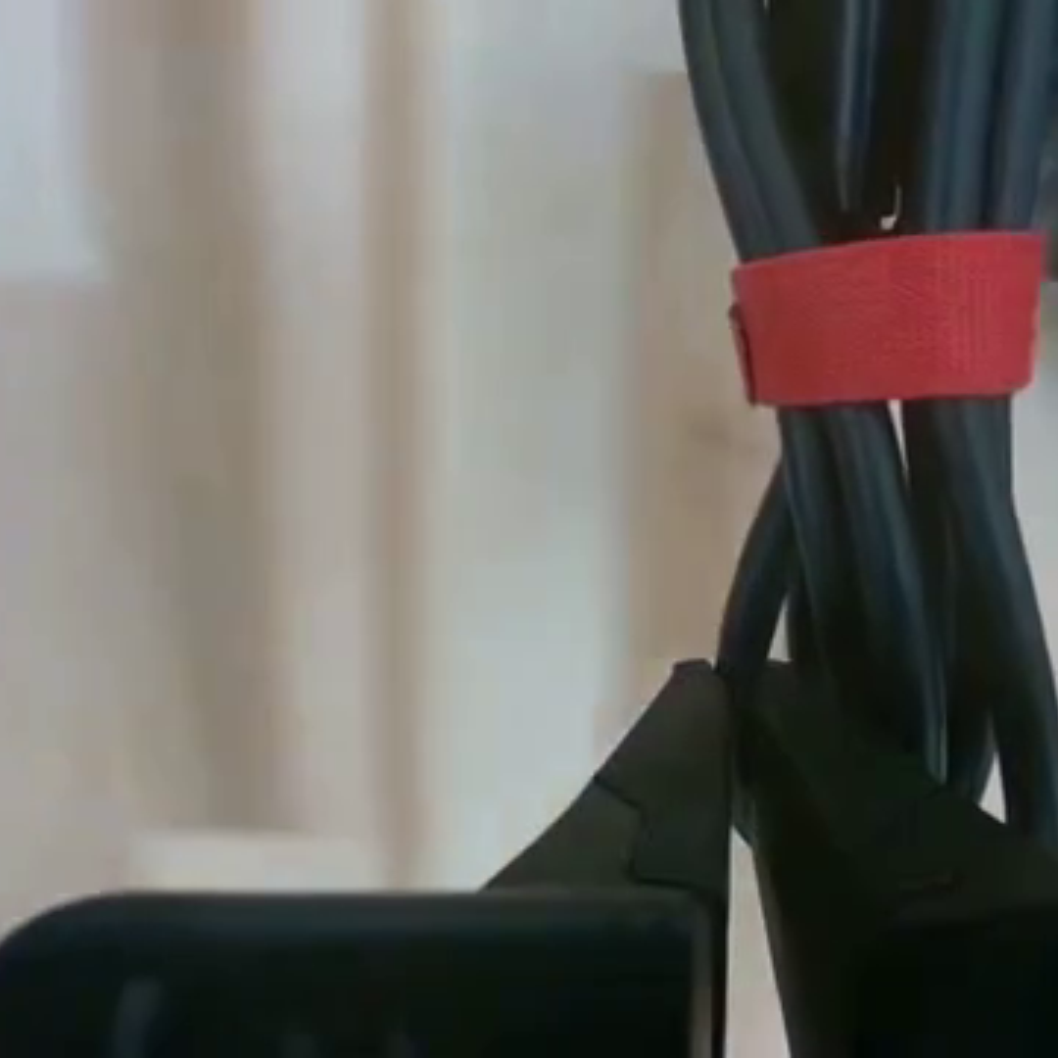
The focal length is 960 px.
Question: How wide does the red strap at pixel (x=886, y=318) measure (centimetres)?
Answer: 1.4 cm

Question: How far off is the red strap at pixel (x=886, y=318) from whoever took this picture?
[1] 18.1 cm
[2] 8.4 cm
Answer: [2]

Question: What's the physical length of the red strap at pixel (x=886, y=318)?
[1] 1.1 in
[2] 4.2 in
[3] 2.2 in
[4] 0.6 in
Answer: [1]

